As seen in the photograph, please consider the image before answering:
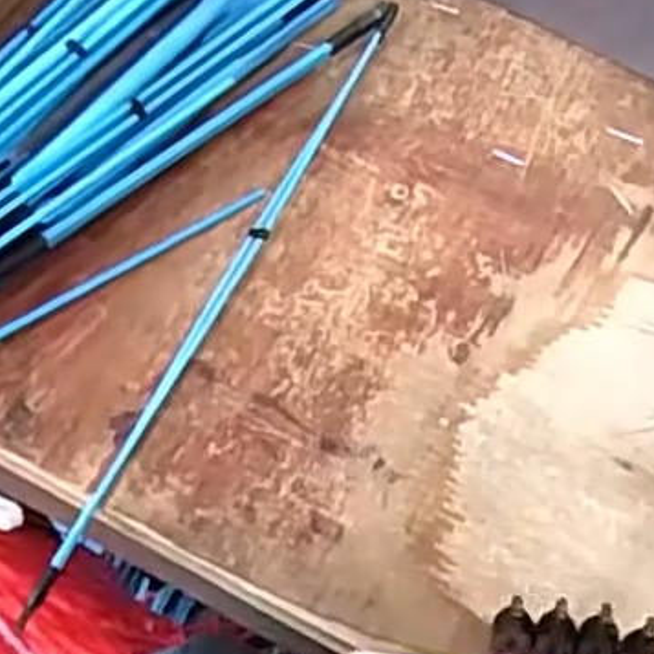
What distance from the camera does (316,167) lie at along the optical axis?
0.415 m

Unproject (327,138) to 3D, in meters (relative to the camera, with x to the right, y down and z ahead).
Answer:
(0.000, -0.071, 0.419)

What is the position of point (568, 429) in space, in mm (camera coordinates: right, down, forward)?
(78, 33, 357)

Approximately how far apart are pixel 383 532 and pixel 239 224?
125mm

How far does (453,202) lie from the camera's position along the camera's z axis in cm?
40.6

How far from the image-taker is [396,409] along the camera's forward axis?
1.189 feet

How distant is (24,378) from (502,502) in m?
0.159

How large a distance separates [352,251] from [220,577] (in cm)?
12.3

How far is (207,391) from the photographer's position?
0.369m

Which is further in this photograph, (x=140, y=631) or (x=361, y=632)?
(x=140, y=631)

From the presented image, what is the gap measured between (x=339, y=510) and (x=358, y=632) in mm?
36

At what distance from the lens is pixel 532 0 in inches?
18.12

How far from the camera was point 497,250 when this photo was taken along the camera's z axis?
1.294ft

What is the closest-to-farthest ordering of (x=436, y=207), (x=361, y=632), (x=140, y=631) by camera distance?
(x=361, y=632)
(x=436, y=207)
(x=140, y=631)

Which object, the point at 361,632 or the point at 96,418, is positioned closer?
the point at 361,632

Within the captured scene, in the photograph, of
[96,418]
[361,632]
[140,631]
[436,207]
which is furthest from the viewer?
[140,631]

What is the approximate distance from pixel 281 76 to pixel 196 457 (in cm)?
15.6

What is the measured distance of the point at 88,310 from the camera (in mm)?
387

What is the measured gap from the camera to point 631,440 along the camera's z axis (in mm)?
354

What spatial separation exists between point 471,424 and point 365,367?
4.0 centimetres

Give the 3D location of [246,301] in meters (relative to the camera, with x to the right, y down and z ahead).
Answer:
(-0.027, -0.009, 0.385)

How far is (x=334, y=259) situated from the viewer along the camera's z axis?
0.395 metres

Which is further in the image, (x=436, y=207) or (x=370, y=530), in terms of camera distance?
(x=436, y=207)
